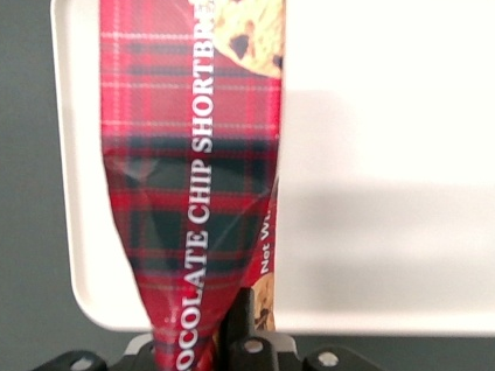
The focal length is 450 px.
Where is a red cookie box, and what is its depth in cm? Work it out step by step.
Location: (186, 110)
Opposite edges: (107, 180), (276, 180)
Apparent size = 276 - 107 = 169 px
True size ≈ 3.2 cm
Depth = focal length · true size / apparent size = 450 · 3.2 / 169 = 8.5 cm
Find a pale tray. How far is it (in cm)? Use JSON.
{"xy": [431, 131], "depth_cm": 29.3}
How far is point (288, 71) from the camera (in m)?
0.302
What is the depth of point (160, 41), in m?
0.084
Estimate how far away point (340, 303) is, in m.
0.308
